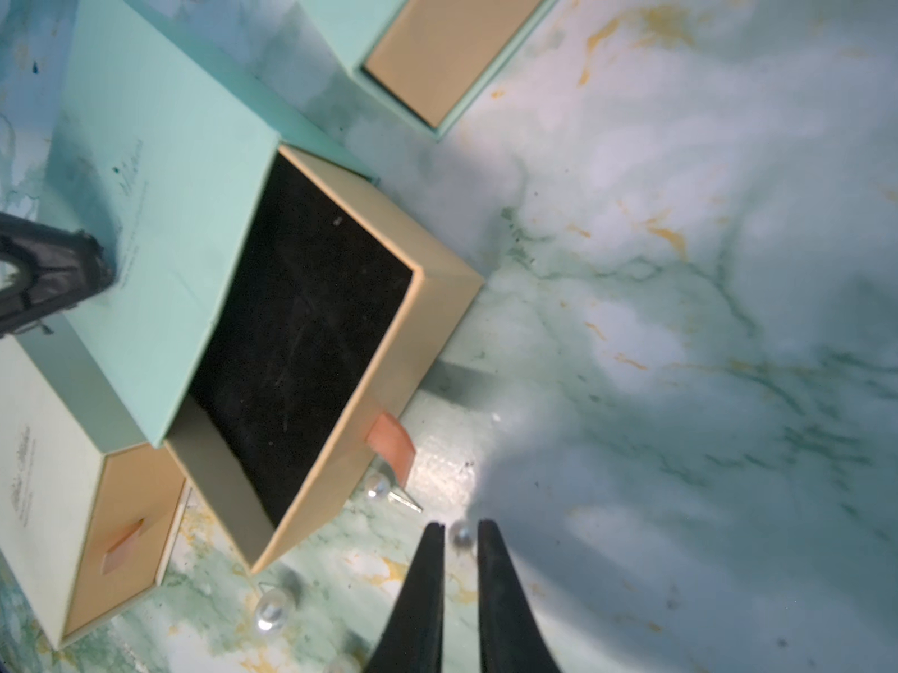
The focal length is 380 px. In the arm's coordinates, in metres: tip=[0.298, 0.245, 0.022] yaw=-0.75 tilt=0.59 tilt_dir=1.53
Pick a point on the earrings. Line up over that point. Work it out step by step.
Earrings: at (376, 489)
Where the gripper would land: (465, 524)
Offset right in the picture ≈ -0.026 m
Offset up in the picture ≈ 0.006 m
Picture right, in the arm's axes = (cos(yaw), sin(yaw)) = (cos(-0.75), sin(-0.75)) = (0.732, -0.682)
Picture up, in the arm's axes = (-sin(yaw), cos(yaw)) = (0.682, 0.732)
Move = offset right · picture right + offset up · picture up = -0.026 · (0.732, -0.682) + 0.006 · (0.682, 0.732) = (-0.015, 0.022) m
Target = tip + move = (0.298, 0.245) + (-0.015, 0.022) = (0.283, 0.267) m
Length of the move = √((-0.015)² + 0.022²) = 0.027 m
Already lined up (within 0.02 m)? 0.027 ≥ 0.02, so no
